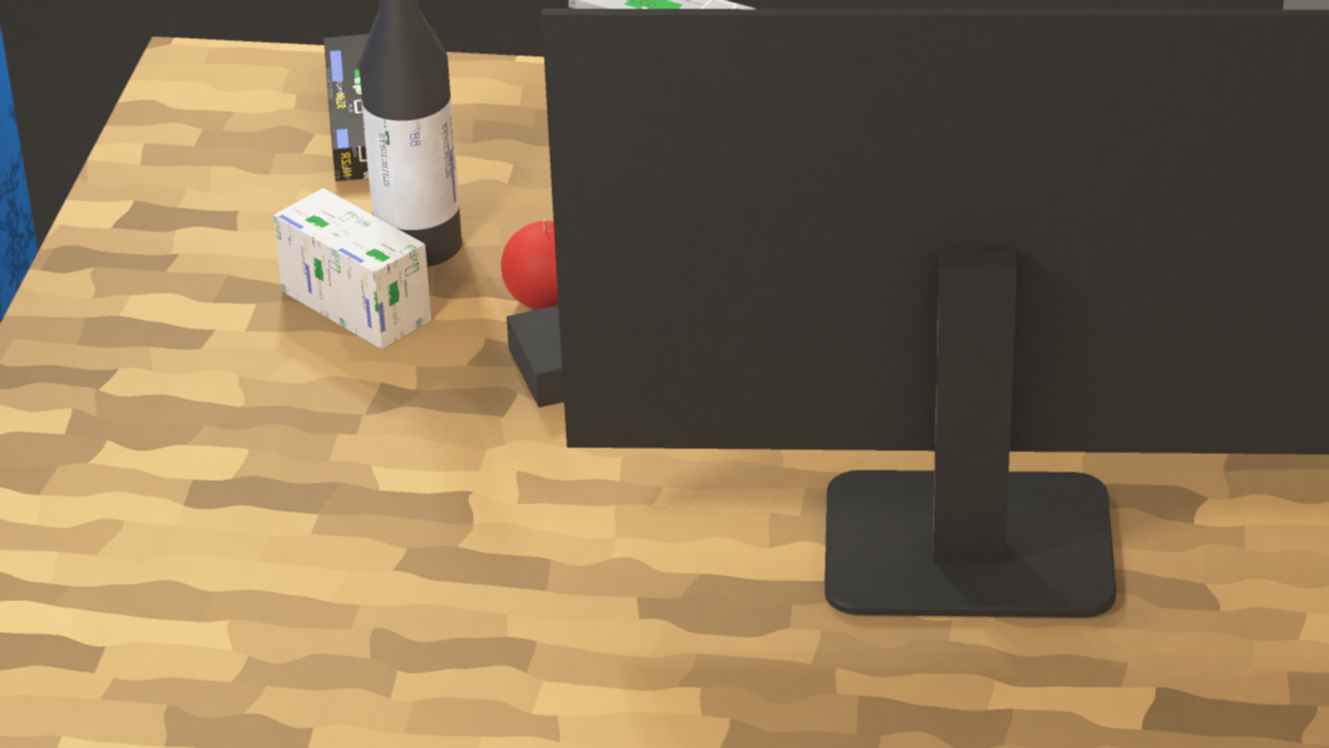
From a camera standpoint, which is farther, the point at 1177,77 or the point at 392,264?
the point at 392,264

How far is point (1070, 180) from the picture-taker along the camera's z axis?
2420mm

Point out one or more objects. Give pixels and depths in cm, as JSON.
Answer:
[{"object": "monitor", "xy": [945, 263], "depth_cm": 244.4}]

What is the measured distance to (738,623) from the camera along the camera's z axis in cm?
256.1

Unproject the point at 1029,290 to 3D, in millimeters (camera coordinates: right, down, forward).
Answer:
(266, -60, 2477)

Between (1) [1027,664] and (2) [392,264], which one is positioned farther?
(2) [392,264]

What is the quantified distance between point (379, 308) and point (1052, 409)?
2.002ft

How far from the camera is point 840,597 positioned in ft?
8.419

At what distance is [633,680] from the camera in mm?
2512

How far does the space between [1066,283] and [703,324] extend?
267 millimetres

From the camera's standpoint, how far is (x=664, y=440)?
2.576m

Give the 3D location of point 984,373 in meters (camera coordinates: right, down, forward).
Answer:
(0.234, 0.000, 2.491)

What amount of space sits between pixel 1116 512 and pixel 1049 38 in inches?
18.25

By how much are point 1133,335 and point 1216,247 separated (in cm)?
9.6

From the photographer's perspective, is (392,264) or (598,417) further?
(392,264)

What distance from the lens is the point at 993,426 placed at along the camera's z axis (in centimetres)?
251.9

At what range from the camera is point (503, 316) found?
9.497 ft

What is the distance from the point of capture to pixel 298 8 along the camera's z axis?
15.096ft
